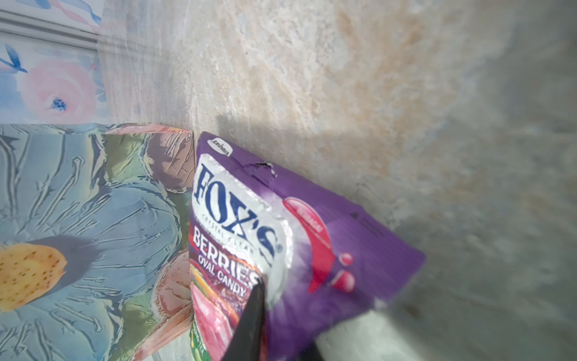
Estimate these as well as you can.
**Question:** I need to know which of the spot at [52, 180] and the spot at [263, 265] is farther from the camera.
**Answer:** the spot at [52, 180]

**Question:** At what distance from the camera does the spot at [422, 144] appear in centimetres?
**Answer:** 6.6 cm

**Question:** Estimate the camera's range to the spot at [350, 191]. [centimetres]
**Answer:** 8.6 cm

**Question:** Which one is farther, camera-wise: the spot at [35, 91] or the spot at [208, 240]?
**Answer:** the spot at [35, 91]

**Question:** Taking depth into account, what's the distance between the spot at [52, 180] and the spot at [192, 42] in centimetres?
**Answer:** 12.8 cm

